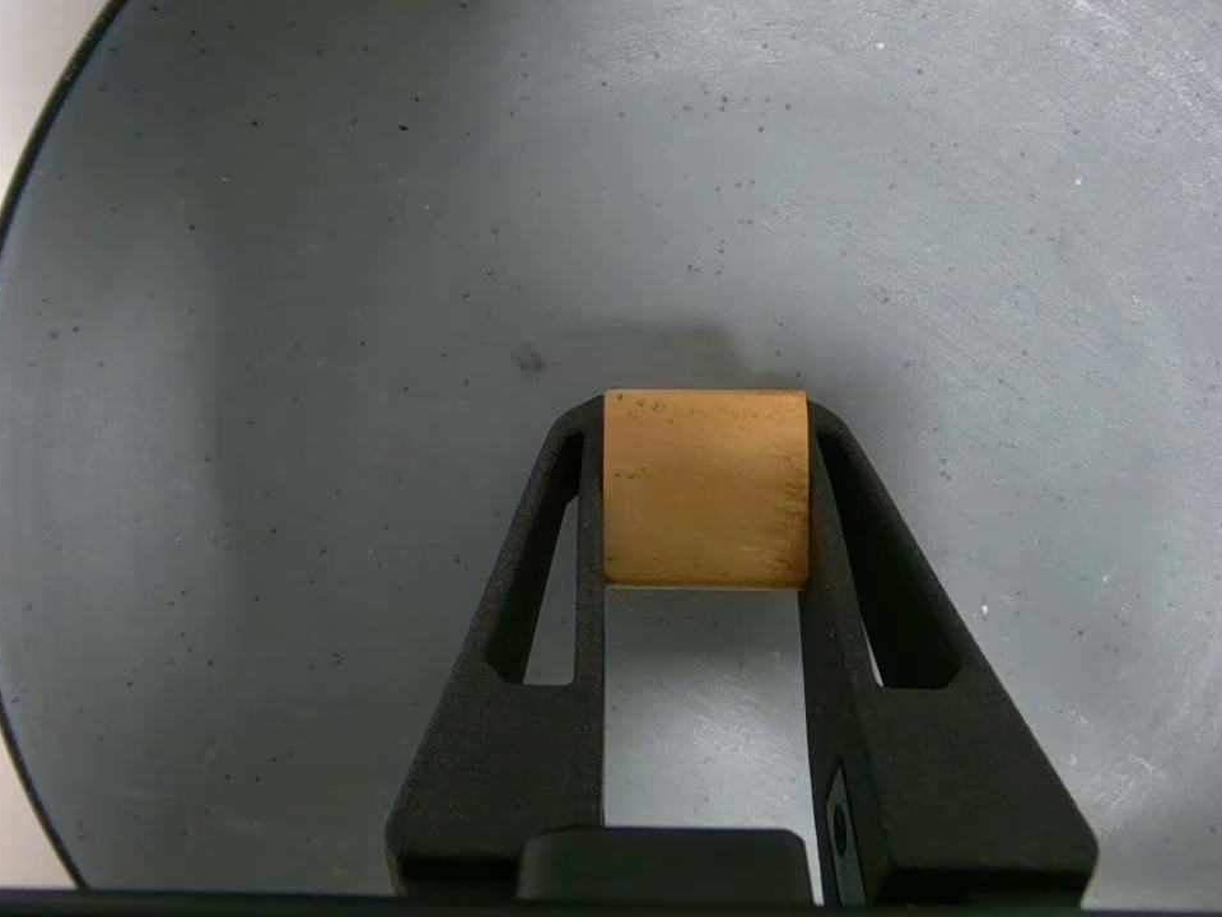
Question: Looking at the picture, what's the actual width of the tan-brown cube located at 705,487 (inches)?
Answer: I'd estimate 1.2in.

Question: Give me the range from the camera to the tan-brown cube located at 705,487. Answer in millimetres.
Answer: Around 119mm.

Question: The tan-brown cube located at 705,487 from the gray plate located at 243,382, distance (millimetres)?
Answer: Roughly 76mm.

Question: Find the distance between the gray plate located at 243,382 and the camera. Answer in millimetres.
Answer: 132mm, roughly.

